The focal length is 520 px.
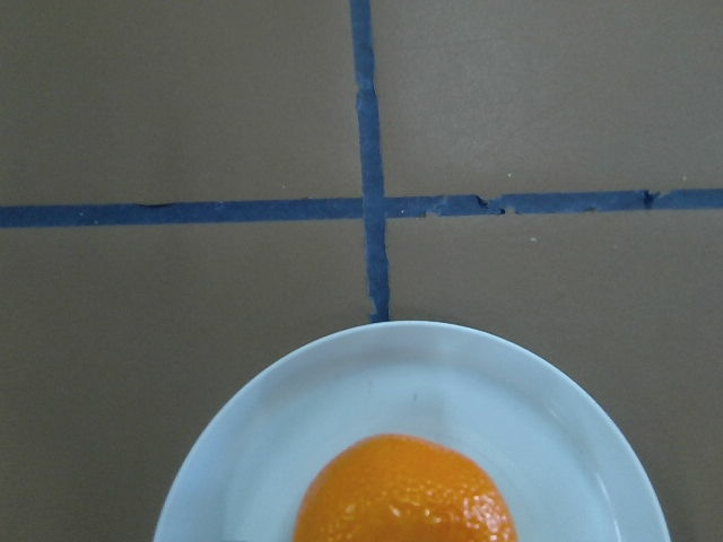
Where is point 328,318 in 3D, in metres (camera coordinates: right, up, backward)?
(-0.015, -0.021, -0.223)

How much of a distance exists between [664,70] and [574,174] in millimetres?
74

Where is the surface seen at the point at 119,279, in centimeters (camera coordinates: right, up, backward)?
(-10.4, -0.4, -22.3)

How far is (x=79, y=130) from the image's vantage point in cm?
23.7

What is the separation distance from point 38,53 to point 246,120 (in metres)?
0.104

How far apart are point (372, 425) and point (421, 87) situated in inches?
6.13

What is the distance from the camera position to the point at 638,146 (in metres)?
0.246

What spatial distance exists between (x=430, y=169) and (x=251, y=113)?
0.087m

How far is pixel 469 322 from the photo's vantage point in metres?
0.226

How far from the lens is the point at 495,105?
248mm

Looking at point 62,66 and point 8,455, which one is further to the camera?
point 62,66

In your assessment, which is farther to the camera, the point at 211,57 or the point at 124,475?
the point at 211,57

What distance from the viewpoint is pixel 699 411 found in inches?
8.72

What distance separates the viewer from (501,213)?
23.7 centimetres

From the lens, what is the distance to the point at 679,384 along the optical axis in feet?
0.733

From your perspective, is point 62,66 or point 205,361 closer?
point 205,361

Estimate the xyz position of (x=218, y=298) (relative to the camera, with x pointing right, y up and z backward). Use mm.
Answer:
(-62, -13, -223)

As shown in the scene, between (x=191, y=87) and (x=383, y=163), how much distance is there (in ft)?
0.316

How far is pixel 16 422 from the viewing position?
0.210 m

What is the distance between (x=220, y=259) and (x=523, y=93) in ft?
0.529

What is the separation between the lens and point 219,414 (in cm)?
19.3
